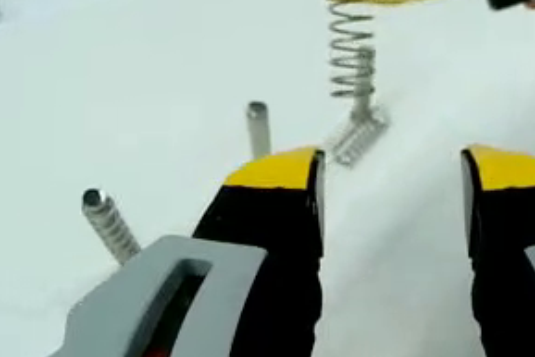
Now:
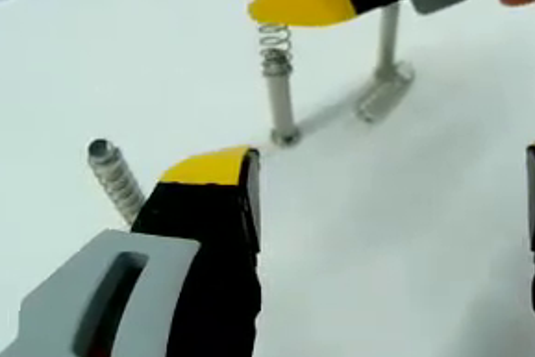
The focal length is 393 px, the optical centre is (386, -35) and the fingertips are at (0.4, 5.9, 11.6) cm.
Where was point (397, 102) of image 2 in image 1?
[374, 146]
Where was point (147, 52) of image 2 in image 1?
[131, 92]
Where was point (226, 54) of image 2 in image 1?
[210, 95]
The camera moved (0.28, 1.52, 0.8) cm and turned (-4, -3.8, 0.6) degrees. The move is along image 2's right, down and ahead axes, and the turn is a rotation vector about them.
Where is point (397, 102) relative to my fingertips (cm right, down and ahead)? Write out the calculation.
Match in image 1: (374, 146)
Lens distortion: too large to triangulate
Depth by eye ≈ 23.9 cm
Right of the camera ≈ 0.7 cm
Down from the camera ≈ 8.8 cm
From the fingertips = (right, down, depth) - fingertips = (0.7, 8.8, 23.9) - (0.4, 5.9, 11.6) = (0.3, 2.9, 12.3) cm
Is that point where the fingertips would close? no
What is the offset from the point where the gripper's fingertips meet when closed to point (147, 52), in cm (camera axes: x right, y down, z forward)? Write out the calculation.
Match in image 1: (131, 92)
Lens distortion: too large to triangulate
Depth by eye ≈ 25.6 cm
Right of the camera ≈ -18.4 cm
Down from the camera ≈ 6.7 cm
From the fingertips = (right, down, depth) - fingertips = (-18.4, 6.7, 25.6) - (0.4, 5.9, 11.6) = (-18.8, 0.8, 14.0) cm
Is that point where the fingertips would close? no
